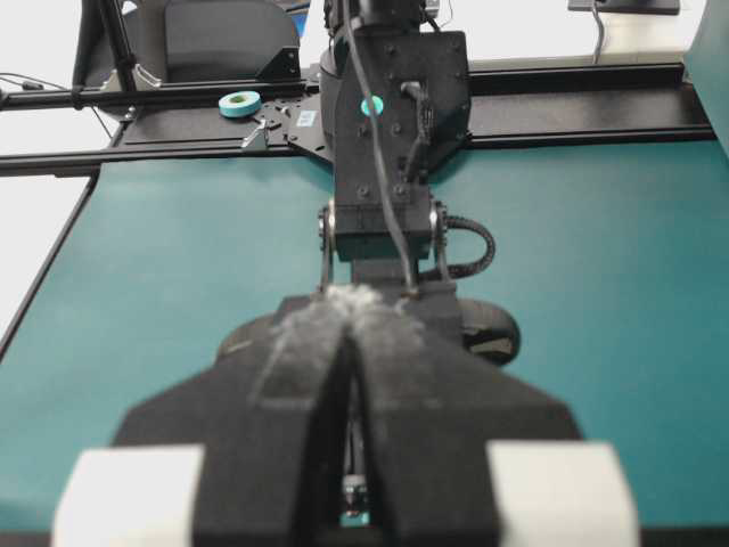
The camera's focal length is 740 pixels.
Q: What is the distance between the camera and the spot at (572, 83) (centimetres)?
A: Approximately 76.0 centimetres
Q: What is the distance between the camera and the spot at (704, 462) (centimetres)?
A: Approximately 40.0 centimetres
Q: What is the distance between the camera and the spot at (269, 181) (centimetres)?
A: Approximately 68.3 centimetres
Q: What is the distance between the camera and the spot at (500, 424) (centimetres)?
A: Approximately 9.0 centimetres
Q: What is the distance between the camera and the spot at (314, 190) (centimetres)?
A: Approximately 66.4 centimetres
